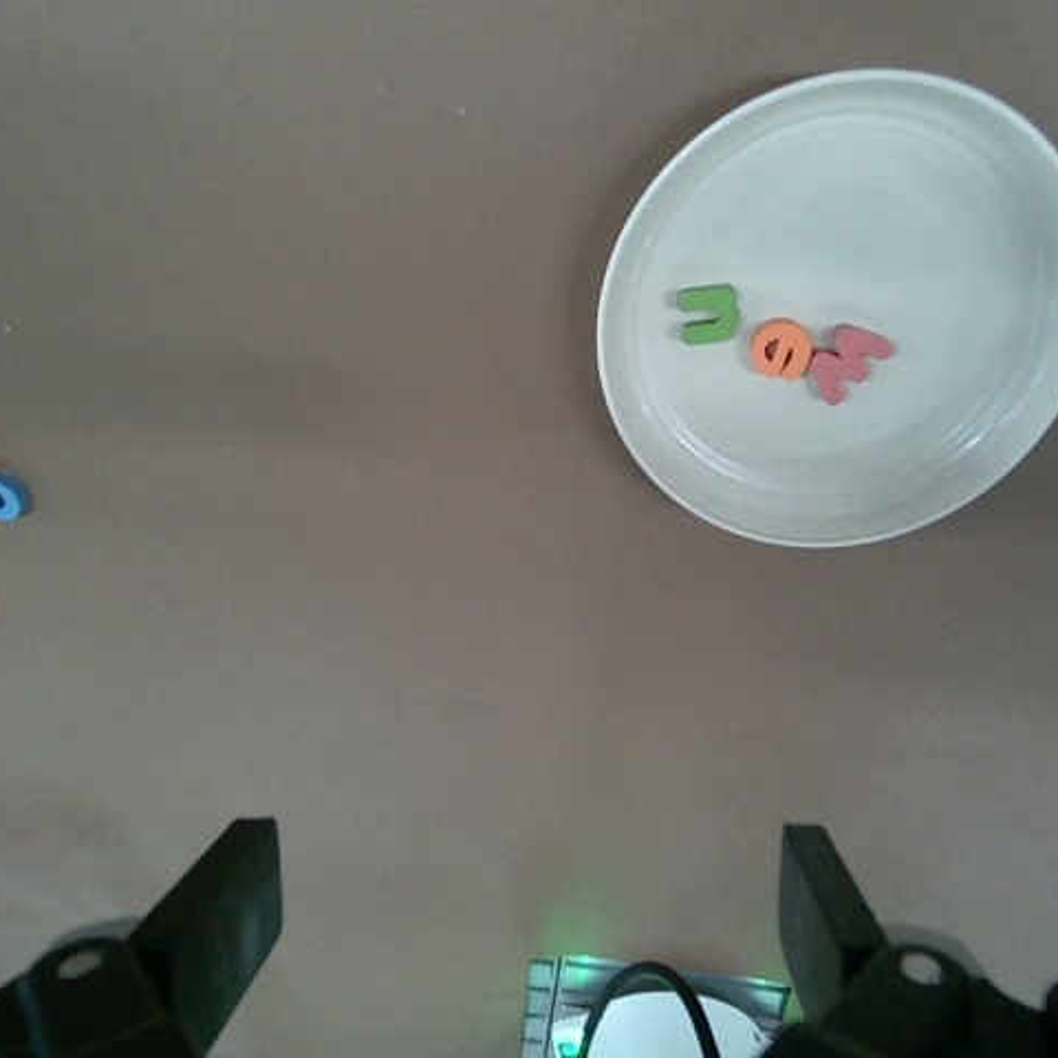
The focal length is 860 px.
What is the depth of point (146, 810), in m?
0.57
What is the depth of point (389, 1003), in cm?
68.0
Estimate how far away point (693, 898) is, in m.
0.58
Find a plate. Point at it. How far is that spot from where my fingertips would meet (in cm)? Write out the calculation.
Where the fingertips would meet: at (537, 842), depth ≈ 16.4 cm
Plate: at (889, 203), depth ≈ 33.6 cm
Ahead = object depth − fingertip depth = 33.6 − 16.4 = 17.2 cm
Right of the fingertips ≈ 12.8 cm
Down from the fingertips ≈ -19.0 cm
Straight-line distance = √(ahead² + right² + down²) = √(17.2² + 12.8² + (-19.0)²) = 28.6 cm
